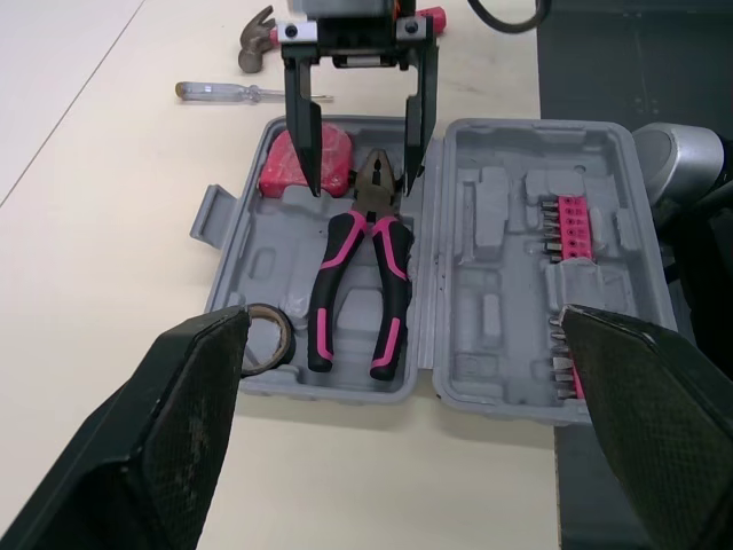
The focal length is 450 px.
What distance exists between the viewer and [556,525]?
0.202 metres

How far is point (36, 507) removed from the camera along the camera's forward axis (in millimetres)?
51

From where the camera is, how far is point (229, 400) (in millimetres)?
86

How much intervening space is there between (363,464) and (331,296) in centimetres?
8.9

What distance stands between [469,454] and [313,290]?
11.7 centimetres

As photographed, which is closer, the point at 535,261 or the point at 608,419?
the point at 608,419

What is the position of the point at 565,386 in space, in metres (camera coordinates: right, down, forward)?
(0.100, 0.057, 0.226)

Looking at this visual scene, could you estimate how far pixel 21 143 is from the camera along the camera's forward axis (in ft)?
1.231

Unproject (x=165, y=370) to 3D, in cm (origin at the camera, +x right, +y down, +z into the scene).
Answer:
(-3.0, 1.4, 6.6)

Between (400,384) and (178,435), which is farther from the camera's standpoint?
(400,384)

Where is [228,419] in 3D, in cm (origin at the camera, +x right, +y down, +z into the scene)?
(-2.6, 2.7, 8.5)

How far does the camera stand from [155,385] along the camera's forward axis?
6.3cm

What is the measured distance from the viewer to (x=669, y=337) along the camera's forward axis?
0.072 metres

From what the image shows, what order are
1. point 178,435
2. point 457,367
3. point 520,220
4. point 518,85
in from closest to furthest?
point 178,435
point 457,367
point 520,220
point 518,85

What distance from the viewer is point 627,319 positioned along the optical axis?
0.274 feet

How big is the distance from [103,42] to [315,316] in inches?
15.63

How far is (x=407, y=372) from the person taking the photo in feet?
0.754

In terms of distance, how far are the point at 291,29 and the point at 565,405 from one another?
0.227m

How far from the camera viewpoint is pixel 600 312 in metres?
0.093

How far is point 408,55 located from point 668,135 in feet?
0.792

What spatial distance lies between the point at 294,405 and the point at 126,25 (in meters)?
0.442

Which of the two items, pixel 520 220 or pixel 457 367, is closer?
pixel 457 367

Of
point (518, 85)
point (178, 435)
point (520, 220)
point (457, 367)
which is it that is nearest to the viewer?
point (178, 435)
